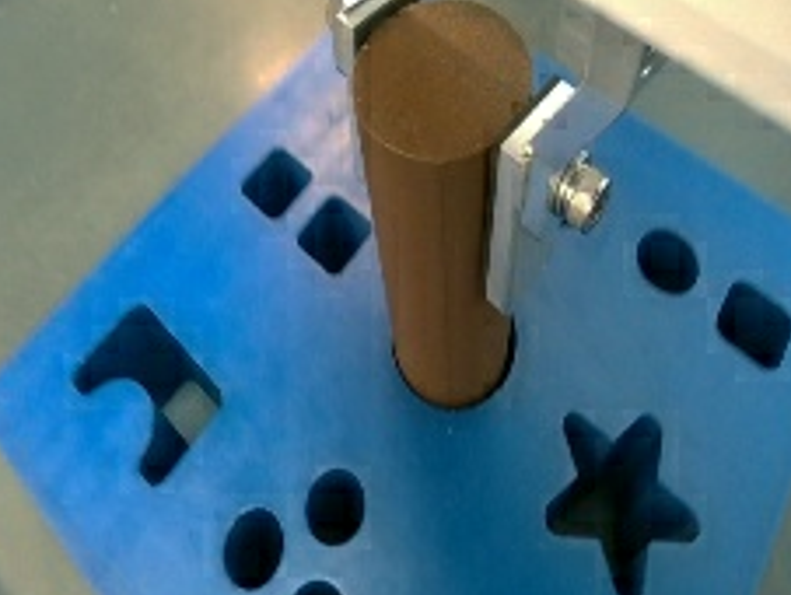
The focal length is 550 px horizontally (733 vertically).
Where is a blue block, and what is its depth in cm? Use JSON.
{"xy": [253, 285], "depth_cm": 20.2}
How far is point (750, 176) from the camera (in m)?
0.28
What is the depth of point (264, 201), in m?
0.23
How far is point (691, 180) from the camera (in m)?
0.21
